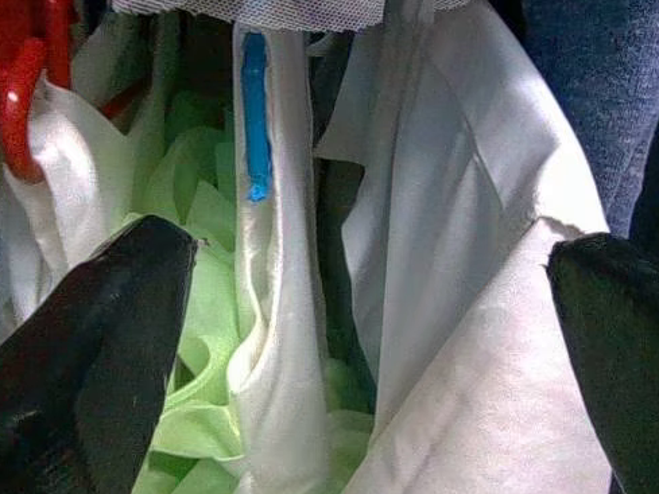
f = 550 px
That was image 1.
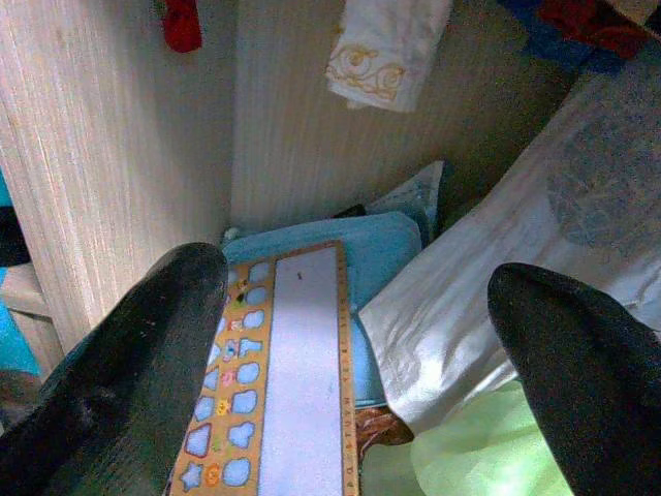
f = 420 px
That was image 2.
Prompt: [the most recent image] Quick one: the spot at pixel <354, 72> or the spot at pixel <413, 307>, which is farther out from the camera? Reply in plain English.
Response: The spot at pixel <413, 307> is further away.

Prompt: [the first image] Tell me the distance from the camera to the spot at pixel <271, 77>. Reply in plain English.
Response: That's 18.9 centimetres.

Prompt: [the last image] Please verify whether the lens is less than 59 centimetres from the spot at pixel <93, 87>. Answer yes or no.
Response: Yes.

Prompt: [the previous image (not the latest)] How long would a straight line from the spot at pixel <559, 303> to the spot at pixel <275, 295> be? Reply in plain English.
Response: Roughly 14.6 centimetres in a straight line.

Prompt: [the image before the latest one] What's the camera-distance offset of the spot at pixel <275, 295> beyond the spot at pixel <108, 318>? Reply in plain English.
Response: The spot at pixel <275, 295> is farther by 16.3 centimetres.

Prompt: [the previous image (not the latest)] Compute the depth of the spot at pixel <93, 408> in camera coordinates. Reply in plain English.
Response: Approximately 6.3 centimetres.

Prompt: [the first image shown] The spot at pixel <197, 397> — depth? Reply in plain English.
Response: Estimated at 22.7 centimetres.

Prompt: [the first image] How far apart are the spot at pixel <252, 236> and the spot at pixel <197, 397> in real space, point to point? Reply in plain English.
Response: Around 7.0 centimetres.

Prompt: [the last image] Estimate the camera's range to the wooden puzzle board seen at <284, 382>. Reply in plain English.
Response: Estimated at 47.0 centimetres.

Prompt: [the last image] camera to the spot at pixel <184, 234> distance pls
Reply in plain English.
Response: Around 46.9 centimetres.

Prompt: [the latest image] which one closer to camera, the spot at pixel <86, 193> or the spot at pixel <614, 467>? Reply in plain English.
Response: Closer: the spot at pixel <614, 467>

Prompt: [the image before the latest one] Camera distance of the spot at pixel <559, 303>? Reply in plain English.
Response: Maybe 10.0 centimetres.

